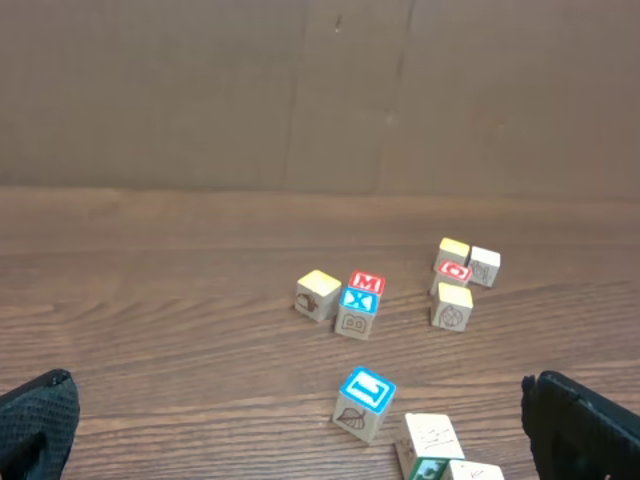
I need to know if the spot at pixel 400,215 is closer than 30 cm to the camera.
=> No.
How far does the spot at pixel 575,122 lie from the point of view of this shot? I need it in centimeters.
=> 72.3 cm.
From where this photo was taken, how far away is the spot at pixel 188,27? I need it in centimeters.
=> 50.6 cm.
the spot at pixel 638,342 further from lens than the spot at pixel 296,136
=> No.
In this picture, how far from the camera is the spot at pixel 190,276? I need it in centimeters.
=> 41.5 cm.
The spot at pixel 296,136 to the spot at pixel 188,27, how far? I need it in centimeters.
=> 19.4 cm.
Roughly how far is the spot at pixel 638,342 from the spot at pixel 575,122 in the actual scene? I need it in centimeters.
=> 42.2 cm.
What is the true 3D distance from the spot at pixel 400,215 to the spot at pixel 136,356? I need it in centimeters.
=> 41.4 cm.
